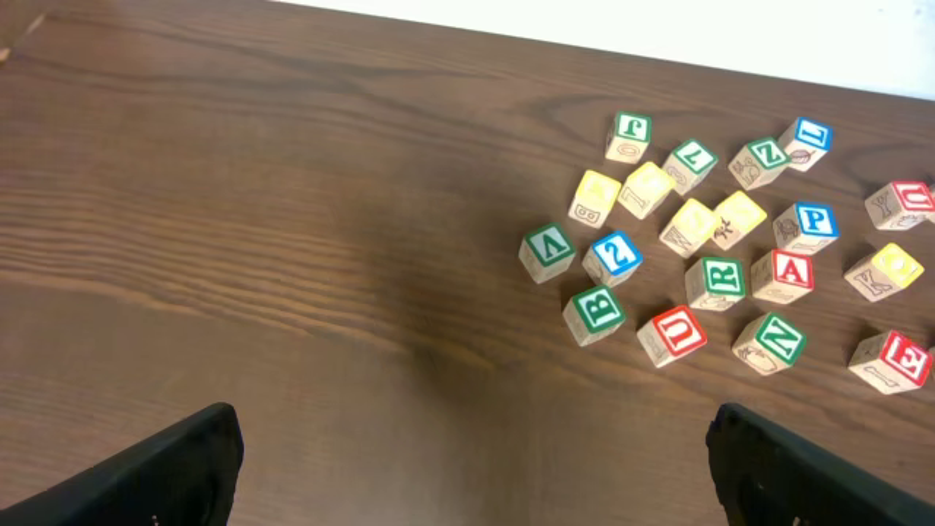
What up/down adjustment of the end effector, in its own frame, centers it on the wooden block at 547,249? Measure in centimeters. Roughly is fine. 7 centimeters down
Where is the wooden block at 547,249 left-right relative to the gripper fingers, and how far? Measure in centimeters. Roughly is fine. 6 centimeters to the right
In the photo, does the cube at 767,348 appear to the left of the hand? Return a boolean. false
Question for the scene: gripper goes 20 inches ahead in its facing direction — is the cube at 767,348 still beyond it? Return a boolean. false
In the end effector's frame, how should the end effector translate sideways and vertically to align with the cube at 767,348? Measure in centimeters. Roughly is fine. 20 centimeters to the right; 12 centimeters down
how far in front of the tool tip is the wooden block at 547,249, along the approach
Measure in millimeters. ~250 millimeters
